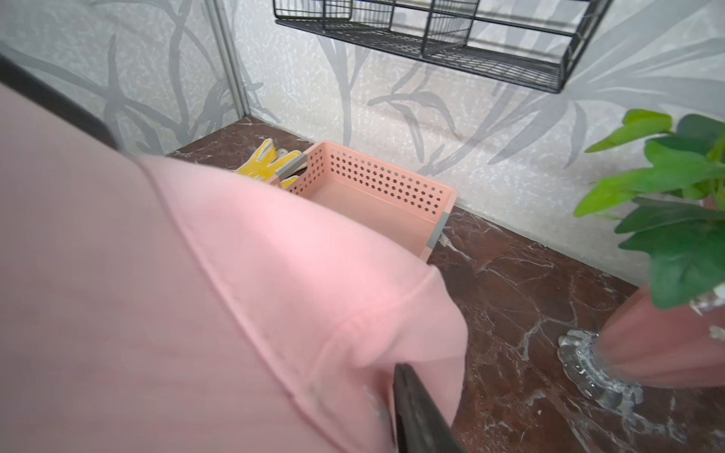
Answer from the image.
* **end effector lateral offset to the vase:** Right by 290mm.
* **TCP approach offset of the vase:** 113mm.
